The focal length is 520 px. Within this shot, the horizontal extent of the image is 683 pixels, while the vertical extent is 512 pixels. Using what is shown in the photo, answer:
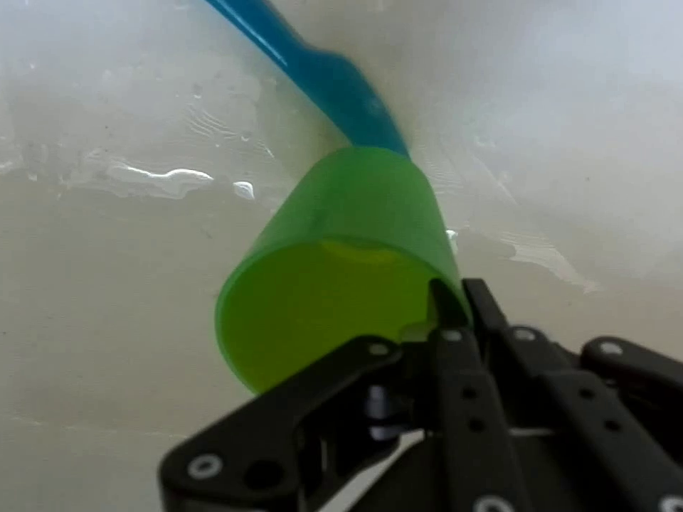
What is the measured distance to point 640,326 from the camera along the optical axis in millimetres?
306

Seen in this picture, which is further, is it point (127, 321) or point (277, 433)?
point (127, 321)

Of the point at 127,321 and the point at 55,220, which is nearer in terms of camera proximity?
the point at 55,220

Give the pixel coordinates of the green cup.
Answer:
[341,263]

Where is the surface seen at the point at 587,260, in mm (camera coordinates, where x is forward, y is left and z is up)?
(279, -133, -3)

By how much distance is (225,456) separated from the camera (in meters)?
0.088

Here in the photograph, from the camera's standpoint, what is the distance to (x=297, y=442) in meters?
0.095

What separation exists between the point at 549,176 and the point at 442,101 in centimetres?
6.8

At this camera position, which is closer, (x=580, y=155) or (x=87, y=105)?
(x=87, y=105)

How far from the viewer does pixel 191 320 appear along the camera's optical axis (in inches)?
10.94

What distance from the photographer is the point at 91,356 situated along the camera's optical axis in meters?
0.285

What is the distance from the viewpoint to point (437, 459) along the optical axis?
0.083 metres

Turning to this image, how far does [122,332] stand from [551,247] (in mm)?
230

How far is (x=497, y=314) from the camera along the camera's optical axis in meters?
0.142

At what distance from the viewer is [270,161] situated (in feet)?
0.774

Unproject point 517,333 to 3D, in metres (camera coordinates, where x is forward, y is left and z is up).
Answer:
(0.128, -0.044, -0.019)

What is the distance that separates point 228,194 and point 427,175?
0.093m

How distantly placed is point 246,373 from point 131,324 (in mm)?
137
